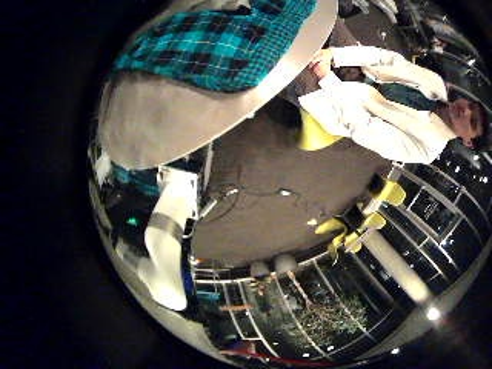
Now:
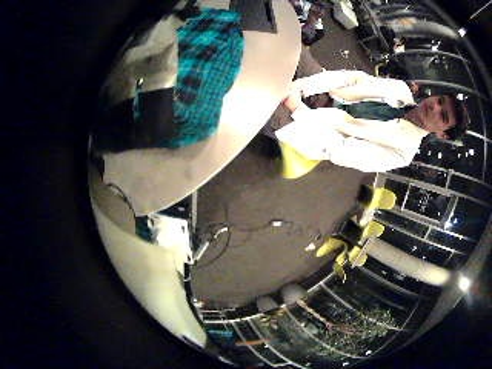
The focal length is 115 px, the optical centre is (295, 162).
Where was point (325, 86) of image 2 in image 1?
[358, 60]
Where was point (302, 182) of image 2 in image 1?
[317, 156]
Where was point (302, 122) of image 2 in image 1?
[329, 91]
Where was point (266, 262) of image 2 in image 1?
[268, 227]
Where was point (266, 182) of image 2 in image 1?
[282, 150]
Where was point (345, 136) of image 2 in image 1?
[371, 115]
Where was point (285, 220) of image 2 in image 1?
[293, 191]
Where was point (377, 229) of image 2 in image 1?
[378, 222]
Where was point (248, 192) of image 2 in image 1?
[263, 158]
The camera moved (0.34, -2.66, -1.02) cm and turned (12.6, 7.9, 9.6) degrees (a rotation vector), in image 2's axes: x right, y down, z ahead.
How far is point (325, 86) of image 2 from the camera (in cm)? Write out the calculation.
Match in image 1: (358, 60)
Lens distortion: too large to triangulate
Depth by eye: about 48.7 cm
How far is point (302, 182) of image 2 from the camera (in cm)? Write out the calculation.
Match in image 1: (317, 156)
Lens distortion: small
Corrected for the turn = (317, 156) rotated by (-12.6, -7.9, -9.6) degrees = (302, 179)
Disparity in y = 179 - 182 = -3 px, too small to triangulate
Depth by eye: about 134.9 cm
